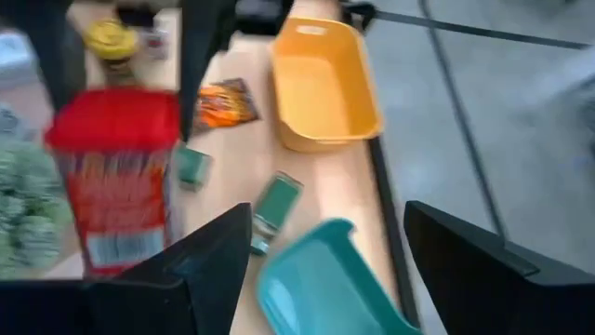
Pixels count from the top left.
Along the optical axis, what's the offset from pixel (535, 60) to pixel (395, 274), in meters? -1.89 m
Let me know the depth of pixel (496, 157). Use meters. 1.86 m
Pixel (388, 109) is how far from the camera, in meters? 1.73 m
